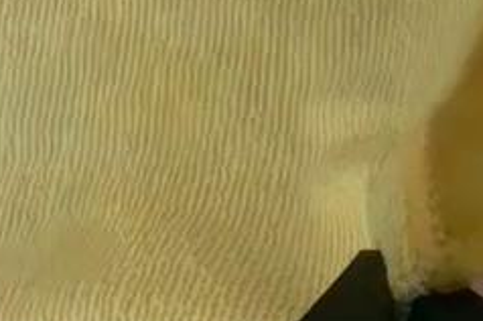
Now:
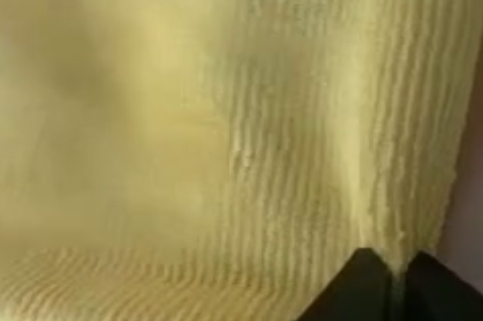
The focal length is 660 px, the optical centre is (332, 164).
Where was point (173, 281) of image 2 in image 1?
[41, 242]
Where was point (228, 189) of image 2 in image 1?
[91, 170]
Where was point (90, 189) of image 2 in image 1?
out of view
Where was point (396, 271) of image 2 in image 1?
on the gripper
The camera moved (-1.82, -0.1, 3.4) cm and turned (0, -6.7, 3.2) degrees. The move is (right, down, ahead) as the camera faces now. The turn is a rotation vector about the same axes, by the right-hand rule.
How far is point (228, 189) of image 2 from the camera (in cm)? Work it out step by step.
Match in image 1: (91, 170)
Lens distortion: small
Without the rotation = (91, 170) rotated by (0, 6.7, -3.2) degrees = (176, 181)
Disparity in x = 176 − 228 = -52 px
Pixels from centre = 176 − 332 = -156 px
Depth = (focal length × move right − pixels from centre × move ahead) ÷ disparity = (660 × (-1.82) − (-156) × 3.4) ÷ (-52) = (-1201.2 − (-530.4)) ÷ (-52) = -670.8 ÷ (-52) = 12.9 cm
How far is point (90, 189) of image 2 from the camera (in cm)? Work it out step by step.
Match in image 1: out of view, so can't triangulate
Depth by eye ≈ 13.4 cm
